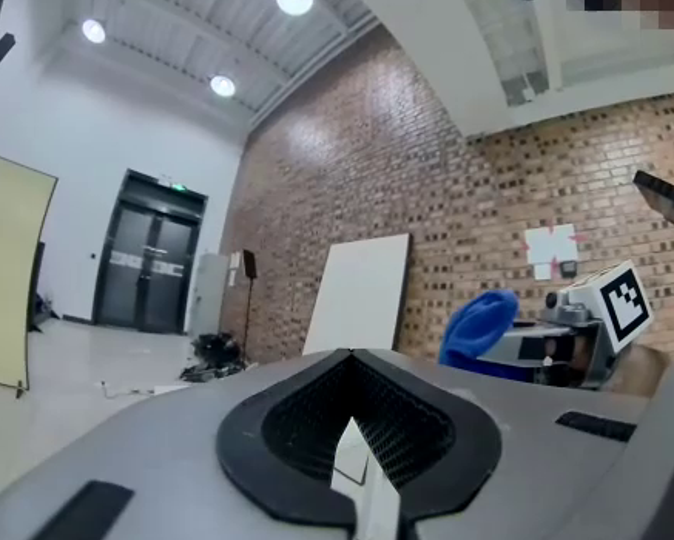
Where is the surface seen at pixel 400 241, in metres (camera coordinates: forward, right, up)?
(1.793, 0.500, 0.220)

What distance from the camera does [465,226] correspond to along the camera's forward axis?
4.815 ft

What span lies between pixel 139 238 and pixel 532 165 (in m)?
6.078

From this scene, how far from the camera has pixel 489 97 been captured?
3.492 ft

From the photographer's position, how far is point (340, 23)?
103.72 inches

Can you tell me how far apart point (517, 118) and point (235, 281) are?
4454mm

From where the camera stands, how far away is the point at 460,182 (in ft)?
4.957

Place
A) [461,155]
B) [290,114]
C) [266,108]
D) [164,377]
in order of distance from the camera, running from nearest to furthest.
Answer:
[461,155]
[164,377]
[290,114]
[266,108]

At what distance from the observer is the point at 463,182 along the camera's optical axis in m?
1.492

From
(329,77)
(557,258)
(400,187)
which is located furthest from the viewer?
(329,77)

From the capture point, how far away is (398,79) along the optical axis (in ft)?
6.715

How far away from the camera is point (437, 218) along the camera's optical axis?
5.333 feet

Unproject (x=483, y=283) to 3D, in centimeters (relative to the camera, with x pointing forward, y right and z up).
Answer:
(134.6, 92.7, -10.5)

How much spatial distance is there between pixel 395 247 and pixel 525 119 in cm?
137.8

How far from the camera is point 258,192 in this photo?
405.8cm

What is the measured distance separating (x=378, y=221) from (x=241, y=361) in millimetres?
2868

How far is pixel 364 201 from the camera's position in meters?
2.171

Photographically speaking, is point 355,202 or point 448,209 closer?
point 448,209

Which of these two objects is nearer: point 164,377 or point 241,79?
point 164,377

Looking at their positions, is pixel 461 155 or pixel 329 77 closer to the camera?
pixel 461 155

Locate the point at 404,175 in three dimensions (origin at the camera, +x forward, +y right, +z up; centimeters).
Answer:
(187.5, 59.4, 82.1)

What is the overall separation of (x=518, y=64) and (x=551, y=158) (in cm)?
76.8

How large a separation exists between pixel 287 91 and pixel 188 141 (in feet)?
8.412
